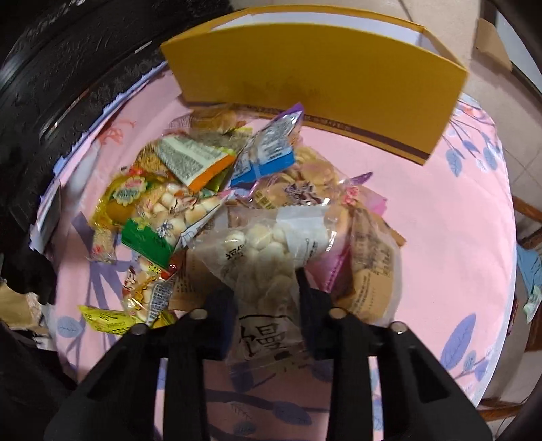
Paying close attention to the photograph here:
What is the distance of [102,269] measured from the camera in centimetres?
18.0

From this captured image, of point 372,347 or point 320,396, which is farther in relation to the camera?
point 320,396

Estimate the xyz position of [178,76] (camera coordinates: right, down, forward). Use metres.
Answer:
(-0.122, -0.196, 0.210)

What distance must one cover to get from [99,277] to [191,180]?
0.568ft

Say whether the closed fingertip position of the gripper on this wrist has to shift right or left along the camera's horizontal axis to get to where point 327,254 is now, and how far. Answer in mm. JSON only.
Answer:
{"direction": "right", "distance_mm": 33}

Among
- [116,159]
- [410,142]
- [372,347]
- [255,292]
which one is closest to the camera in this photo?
[372,347]

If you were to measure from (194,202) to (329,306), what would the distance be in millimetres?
103

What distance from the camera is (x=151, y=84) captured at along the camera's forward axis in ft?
1.165

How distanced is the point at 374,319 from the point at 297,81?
20.1 cm

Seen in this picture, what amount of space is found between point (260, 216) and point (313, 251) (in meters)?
0.036

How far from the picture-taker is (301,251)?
0.371 ft

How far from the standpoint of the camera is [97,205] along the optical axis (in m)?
0.175

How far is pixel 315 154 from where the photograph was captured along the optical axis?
0.537 feet

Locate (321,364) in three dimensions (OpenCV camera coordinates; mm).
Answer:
(37, 100, 119)

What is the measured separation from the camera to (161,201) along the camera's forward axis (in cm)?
14.1

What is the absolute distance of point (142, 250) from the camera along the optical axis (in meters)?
0.122

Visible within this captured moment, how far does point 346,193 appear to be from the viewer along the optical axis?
0.145 m

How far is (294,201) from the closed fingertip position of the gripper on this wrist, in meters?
0.057

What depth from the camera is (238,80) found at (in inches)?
7.45

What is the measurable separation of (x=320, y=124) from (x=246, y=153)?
92mm

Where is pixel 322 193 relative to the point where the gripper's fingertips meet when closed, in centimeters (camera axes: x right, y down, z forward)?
(3.7, -5.7, 1.5)

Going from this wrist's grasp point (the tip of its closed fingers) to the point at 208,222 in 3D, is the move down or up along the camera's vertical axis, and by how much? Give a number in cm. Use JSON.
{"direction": "up", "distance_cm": 3.6}

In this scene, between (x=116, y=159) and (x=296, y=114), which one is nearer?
(x=296, y=114)

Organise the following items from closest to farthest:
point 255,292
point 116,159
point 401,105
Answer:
point 255,292, point 401,105, point 116,159

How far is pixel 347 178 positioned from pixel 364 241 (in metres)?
0.057

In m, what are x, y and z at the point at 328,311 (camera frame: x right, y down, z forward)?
(0.025, 0.038, 0.080)

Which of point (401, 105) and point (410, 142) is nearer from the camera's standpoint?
point (401, 105)
